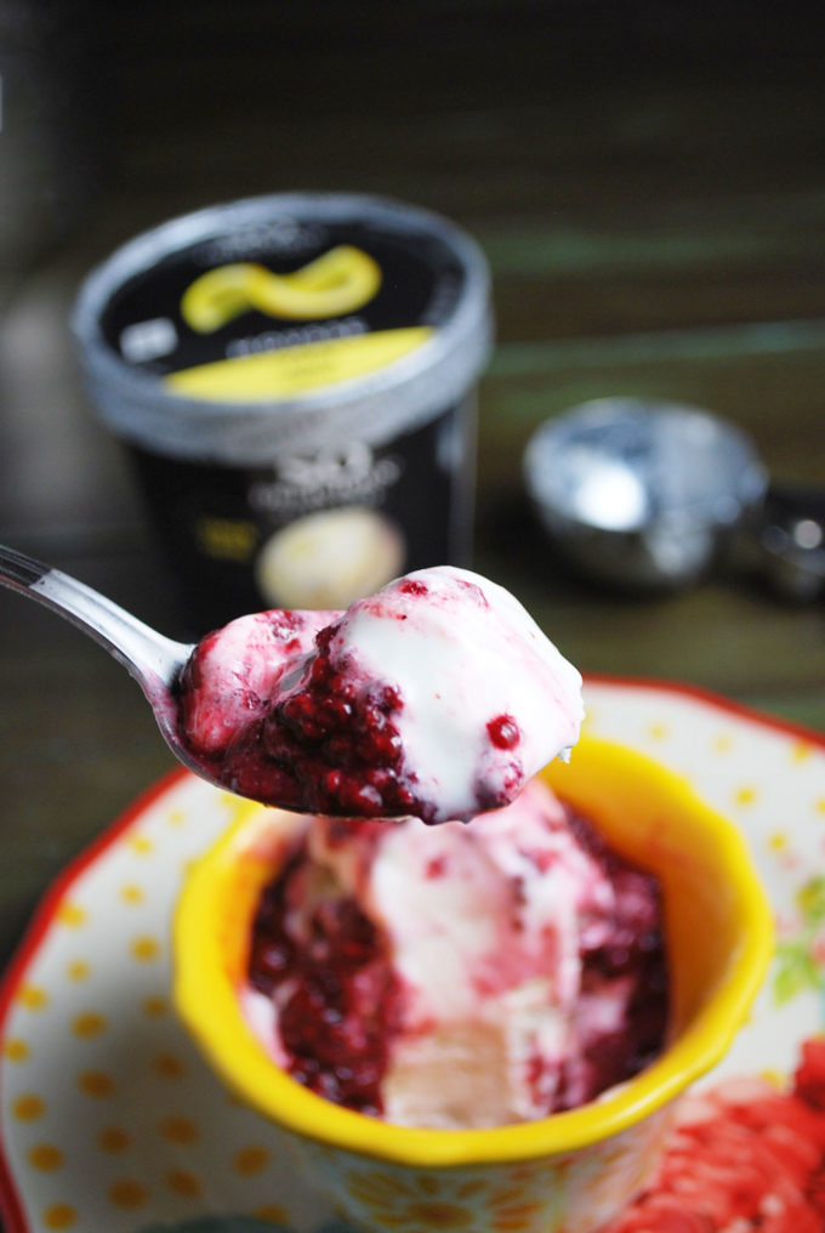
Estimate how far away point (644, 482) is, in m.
0.667
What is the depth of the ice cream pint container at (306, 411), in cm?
59.8
